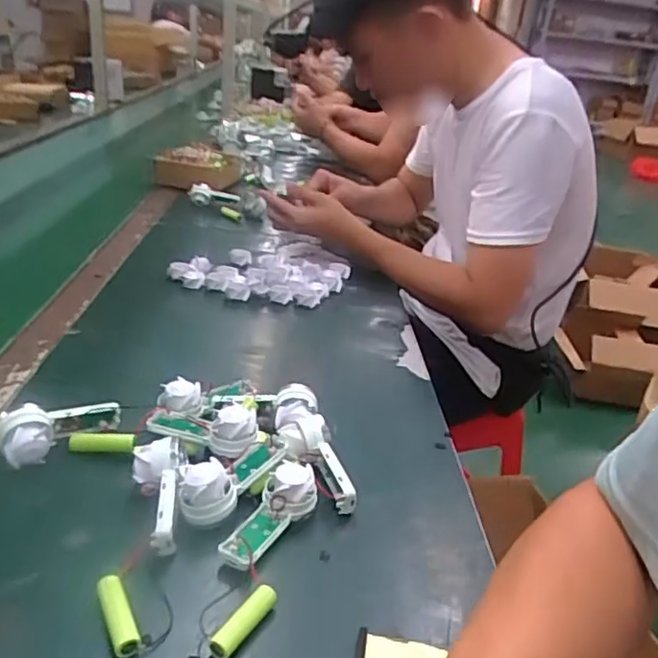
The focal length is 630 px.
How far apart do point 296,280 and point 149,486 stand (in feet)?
1.417

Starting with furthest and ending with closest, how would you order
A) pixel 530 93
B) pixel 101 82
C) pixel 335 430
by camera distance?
pixel 101 82 → pixel 530 93 → pixel 335 430

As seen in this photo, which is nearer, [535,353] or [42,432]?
[42,432]

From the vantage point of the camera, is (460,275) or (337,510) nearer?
(337,510)

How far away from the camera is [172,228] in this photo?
997 mm

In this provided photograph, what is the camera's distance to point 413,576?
43.6 centimetres

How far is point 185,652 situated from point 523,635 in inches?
7.41

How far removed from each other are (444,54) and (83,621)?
31.00 inches

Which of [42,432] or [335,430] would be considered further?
[335,430]

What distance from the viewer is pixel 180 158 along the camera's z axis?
1195 mm

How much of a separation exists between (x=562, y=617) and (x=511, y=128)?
68.9 centimetres

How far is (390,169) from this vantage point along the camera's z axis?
1.525m

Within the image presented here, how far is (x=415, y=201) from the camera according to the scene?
4.181 ft

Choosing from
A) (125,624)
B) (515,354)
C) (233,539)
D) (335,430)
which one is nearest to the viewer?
(125,624)

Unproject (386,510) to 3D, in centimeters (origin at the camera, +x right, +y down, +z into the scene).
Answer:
(4.5, 14.1, 49.3)

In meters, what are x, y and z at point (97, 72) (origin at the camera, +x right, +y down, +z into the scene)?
(-0.651, -0.721, 1.776)

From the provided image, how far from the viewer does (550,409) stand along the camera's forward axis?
6.323 feet

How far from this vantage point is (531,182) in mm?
848

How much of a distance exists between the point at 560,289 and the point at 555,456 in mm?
1082

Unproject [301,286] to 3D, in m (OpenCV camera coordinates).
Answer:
(-0.037, -0.056, 0.831)

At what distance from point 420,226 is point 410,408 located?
1.046 meters

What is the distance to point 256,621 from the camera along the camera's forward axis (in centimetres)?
37.7

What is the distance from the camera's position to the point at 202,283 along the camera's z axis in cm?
81.5
